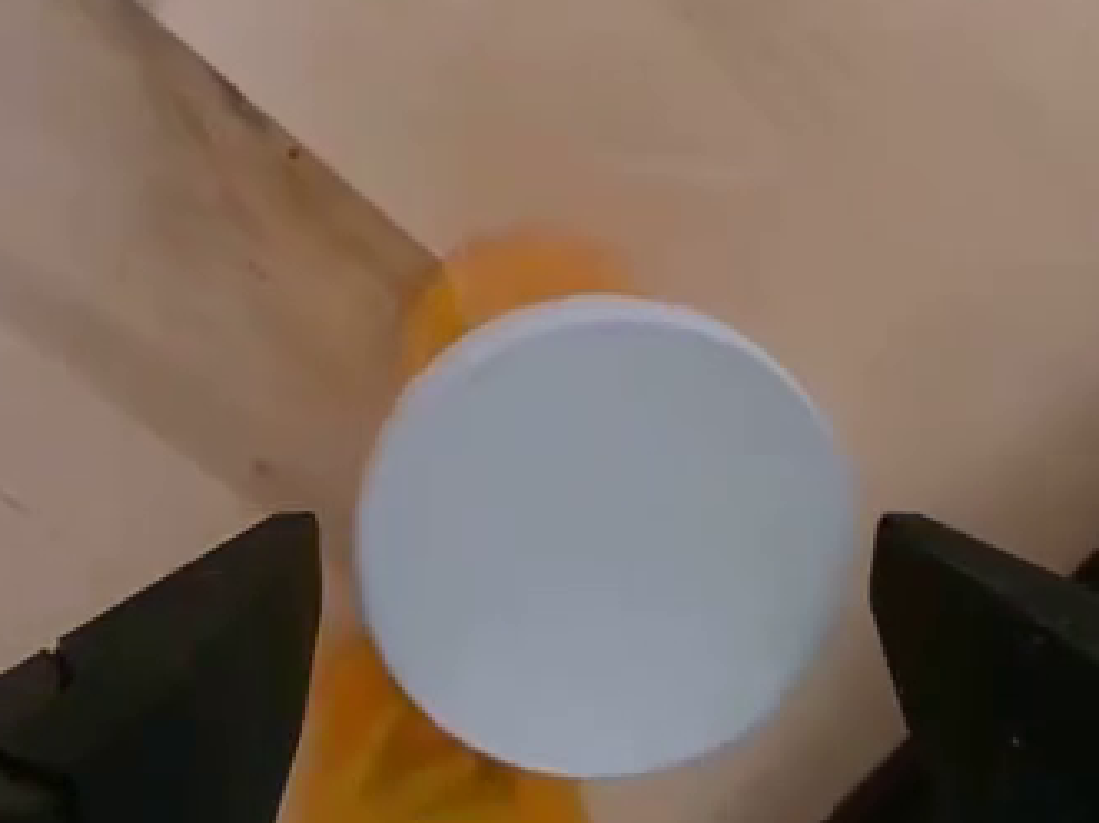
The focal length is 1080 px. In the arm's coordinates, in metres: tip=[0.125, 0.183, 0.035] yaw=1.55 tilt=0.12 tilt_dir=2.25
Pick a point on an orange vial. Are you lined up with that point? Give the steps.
Orange vial: at (609, 535)
Where the gripper would land: (610, 545)
Gap right in the picture ~ -0.005 m
Gap up in the picture ~ 0.012 m
Picture right, in the arm's axes = (cos(yaw), sin(yaw)) = (cos(1.55), sin(1.55)) = (0.021, 1.000)
Picture up, in the arm's axes = (-sin(yaw), cos(yaw)) = (-1.000, 0.021)
Move = gap right * picture right + gap up * picture up = -0.005 * (0.021, 1.000) + 0.012 * (-1.000, 0.021) = (-0.012, -0.005) m
New position = tip + move = (0.125, 0.183) + (-0.012, -0.005) = (0.113, 0.178) m
Distance to move = sqrt((-0.012)**2 + (-0.005)**2) = 0.013 m
Lined up (within 0.02 m)? 0.013 < 0.02, so yes
